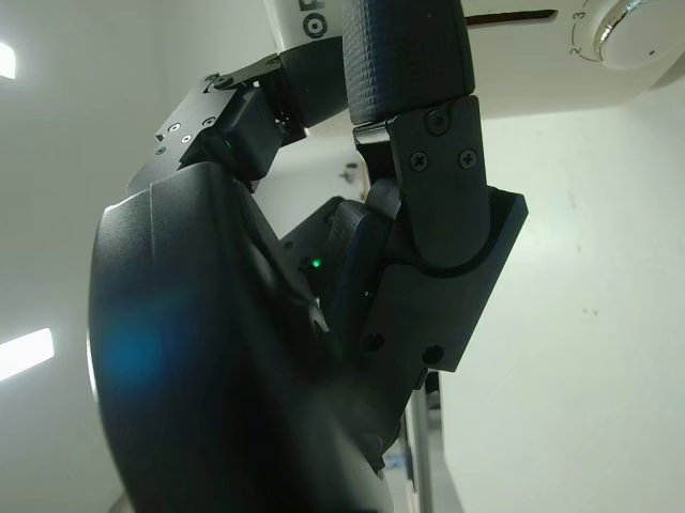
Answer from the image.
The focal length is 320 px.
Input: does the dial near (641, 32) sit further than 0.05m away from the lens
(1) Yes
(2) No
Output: 1
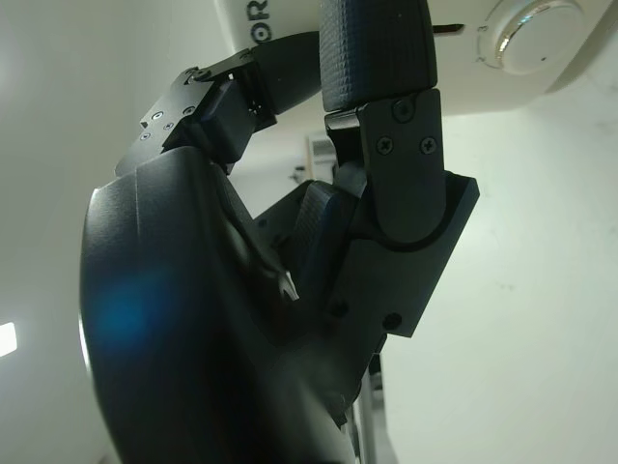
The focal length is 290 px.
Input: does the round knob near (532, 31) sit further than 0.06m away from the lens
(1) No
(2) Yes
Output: 2
